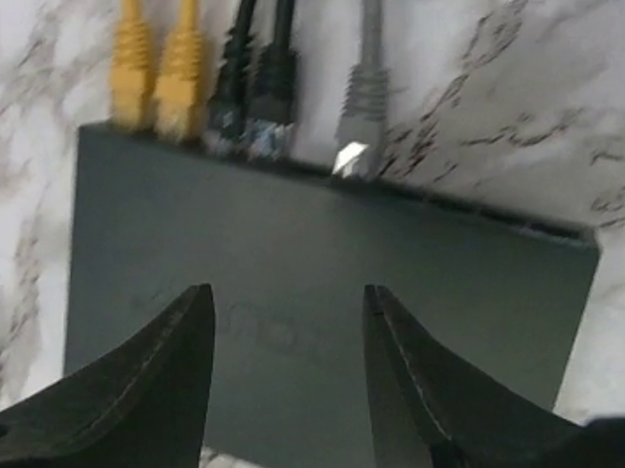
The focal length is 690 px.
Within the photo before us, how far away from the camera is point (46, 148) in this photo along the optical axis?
250mm

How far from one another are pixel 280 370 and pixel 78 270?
0.07 metres

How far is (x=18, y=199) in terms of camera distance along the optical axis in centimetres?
26.0

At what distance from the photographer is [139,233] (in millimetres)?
218

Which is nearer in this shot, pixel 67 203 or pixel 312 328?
pixel 312 328

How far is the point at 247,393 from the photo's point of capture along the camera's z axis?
22.3 cm

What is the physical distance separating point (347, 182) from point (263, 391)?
7.3cm

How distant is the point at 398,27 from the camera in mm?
202

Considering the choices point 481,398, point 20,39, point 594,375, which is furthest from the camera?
point 20,39

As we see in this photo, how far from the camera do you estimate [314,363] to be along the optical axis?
0.697ft

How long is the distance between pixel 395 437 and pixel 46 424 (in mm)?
43

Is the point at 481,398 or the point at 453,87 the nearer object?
the point at 481,398

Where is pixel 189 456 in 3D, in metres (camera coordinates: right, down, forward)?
(-0.021, 0.037, 0.117)

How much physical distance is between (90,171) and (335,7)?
0.09 meters

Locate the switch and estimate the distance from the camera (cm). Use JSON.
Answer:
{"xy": [310, 296], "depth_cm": 20.7}

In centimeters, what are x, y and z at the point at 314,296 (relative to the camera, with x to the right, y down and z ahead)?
(0.1, 1.8, 20.7)

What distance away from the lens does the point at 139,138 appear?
0.21m

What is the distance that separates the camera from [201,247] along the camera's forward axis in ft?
0.70
